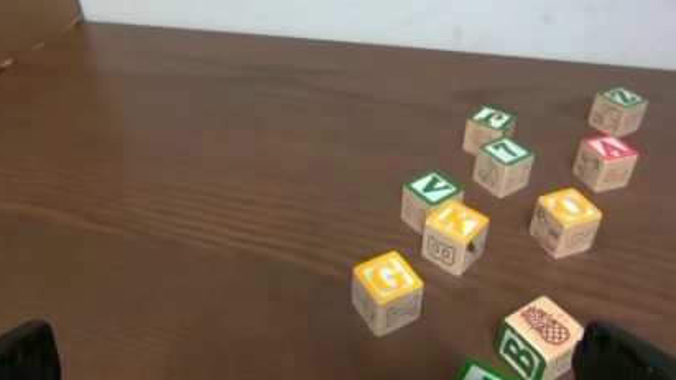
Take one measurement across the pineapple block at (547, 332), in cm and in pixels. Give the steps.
Actual span ≈ 3.8 cm
Edges: (513, 366), (566, 314)
Apparent span = √((566 − 513)² + (366 − 314)²) = 74 px
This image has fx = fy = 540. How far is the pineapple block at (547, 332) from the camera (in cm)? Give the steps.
Distance from the camera = focal length × actual span / apparent span = 540 × 3.8 / 74 = 27.7 cm
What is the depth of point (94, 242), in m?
0.375
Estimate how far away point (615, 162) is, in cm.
38.3
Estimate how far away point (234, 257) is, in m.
0.358
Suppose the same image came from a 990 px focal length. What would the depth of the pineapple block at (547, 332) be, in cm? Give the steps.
Distance from the camera = focal length × actual span / apparent span = 990 × 3.8 / 74 = 50.8 cm
